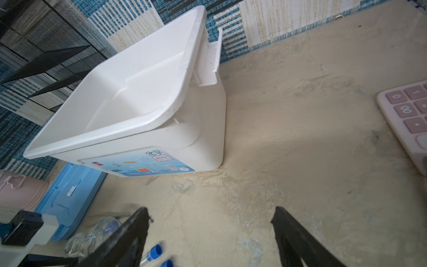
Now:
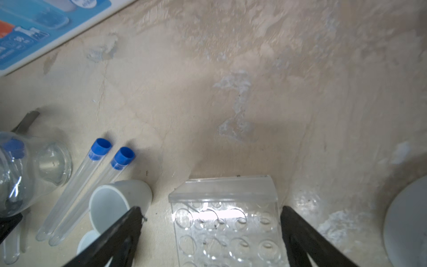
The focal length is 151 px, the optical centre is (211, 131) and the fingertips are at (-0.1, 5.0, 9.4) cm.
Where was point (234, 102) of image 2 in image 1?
[249, 262]
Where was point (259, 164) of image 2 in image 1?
out of view
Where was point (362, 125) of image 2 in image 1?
out of view
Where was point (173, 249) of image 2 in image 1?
out of view
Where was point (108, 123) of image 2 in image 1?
[166, 235]
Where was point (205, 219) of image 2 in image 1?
out of view
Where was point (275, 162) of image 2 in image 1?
out of view
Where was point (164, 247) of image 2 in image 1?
out of view
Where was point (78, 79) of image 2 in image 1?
[161, 197]
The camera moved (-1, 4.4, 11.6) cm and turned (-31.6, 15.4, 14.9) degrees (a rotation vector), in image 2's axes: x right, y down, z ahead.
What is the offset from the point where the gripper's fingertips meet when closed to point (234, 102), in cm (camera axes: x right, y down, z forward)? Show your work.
Same point in image 1: (249, 262)
Lens distortion: small, but non-square pixels can throw off triangulation
Depth: about 13.0 cm
Right of the camera: about 2.0 cm
Down from the camera: about -2.3 cm
Offset = (right, down, depth) - fingertips = (2.0, -2.3, 13.0) - (-0.1, 5.0, 9.4) = (2.1, -7.3, 3.6) cm
Would closing now pinch that exact spot? no
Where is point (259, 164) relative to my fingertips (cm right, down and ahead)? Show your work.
Same point in image 1: out of view, so can't triangulate
Depth: about 12.7 cm
Right of the camera: about 4.1 cm
Down from the camera: about 2.6 cm
Offset = (right, down, depth) - fingertips = (4.1, 2.6, 12.7) - (-0.1, 5.0, 9.4) = (4.2, -2.4, 3.3) cm
Would closing now pinch that exact spot? no
